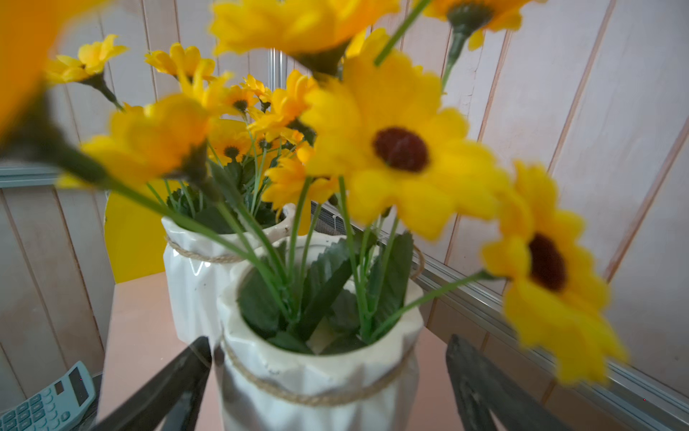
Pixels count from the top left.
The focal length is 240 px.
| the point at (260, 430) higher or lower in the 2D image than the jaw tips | Lower. |
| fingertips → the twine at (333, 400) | 0.026 metres. |
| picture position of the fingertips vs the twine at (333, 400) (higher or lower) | Higher. |
